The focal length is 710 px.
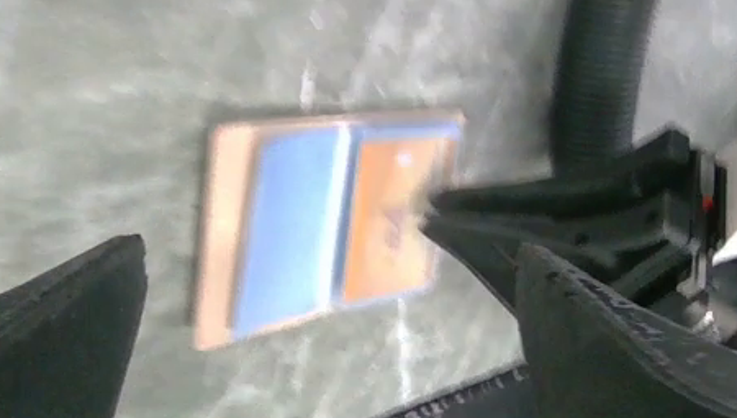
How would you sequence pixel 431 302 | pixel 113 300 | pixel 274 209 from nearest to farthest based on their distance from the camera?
1. pixel 113 300
2. pixel 274 209
3. pixel 431 302

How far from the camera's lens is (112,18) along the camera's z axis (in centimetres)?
25.3

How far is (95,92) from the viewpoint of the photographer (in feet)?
0.850

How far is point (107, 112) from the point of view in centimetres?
26.5

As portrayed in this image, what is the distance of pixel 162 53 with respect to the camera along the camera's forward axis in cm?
26.9

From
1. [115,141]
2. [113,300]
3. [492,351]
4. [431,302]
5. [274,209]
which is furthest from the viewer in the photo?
[492,351]

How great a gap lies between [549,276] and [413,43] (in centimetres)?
24.1

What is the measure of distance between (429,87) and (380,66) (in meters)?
0.037

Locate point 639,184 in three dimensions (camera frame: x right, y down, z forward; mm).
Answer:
(121, -11, 317)

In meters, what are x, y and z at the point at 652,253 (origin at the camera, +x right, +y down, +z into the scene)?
(0.116, 0.018, 0.293)

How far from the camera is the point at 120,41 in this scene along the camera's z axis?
0.846 ft

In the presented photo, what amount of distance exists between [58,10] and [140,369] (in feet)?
0.527

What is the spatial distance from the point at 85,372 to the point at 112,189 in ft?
0.557

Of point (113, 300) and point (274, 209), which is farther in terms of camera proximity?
point (274, 209)

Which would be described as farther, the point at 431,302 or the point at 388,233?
the point at 431,302

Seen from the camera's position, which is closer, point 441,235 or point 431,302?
point 441,235

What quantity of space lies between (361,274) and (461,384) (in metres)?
0.166

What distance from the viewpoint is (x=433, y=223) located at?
1.146 feet

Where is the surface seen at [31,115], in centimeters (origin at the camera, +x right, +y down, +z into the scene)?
(-12.0, -3.3, 24.8)

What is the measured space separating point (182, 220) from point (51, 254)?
0.178 ft

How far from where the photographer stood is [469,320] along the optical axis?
46.4 cm

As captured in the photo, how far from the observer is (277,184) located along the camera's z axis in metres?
0.313

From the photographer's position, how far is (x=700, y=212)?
0.290m
